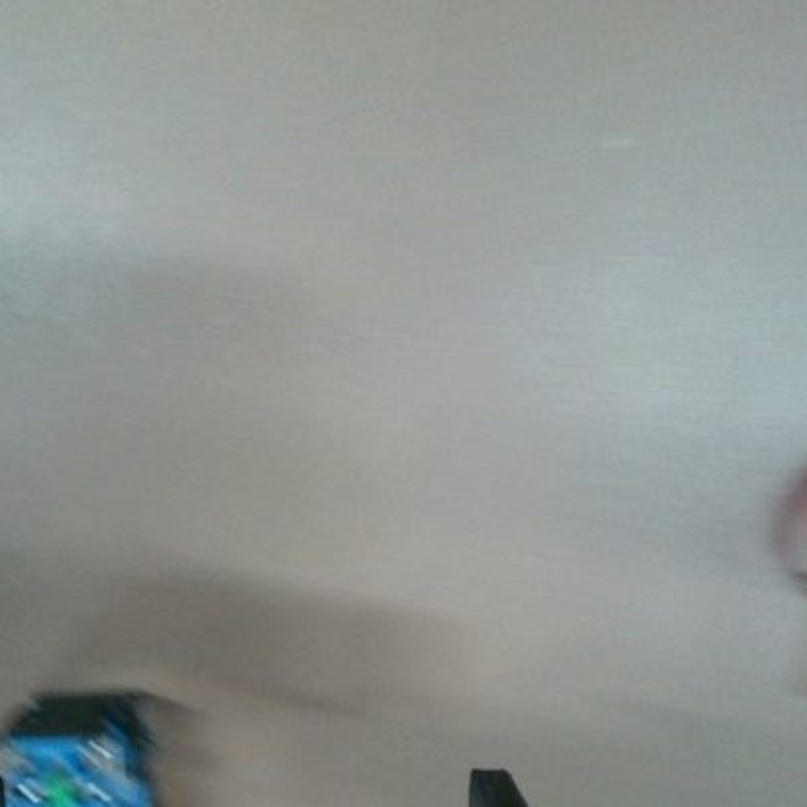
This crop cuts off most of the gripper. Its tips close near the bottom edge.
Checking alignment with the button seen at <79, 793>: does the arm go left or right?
Easy: left.

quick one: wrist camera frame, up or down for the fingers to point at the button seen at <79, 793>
Down, in the camera frame.

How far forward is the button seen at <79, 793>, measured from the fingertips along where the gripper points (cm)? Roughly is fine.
The button seen at <79, 793> is 3 centimetres ahead.

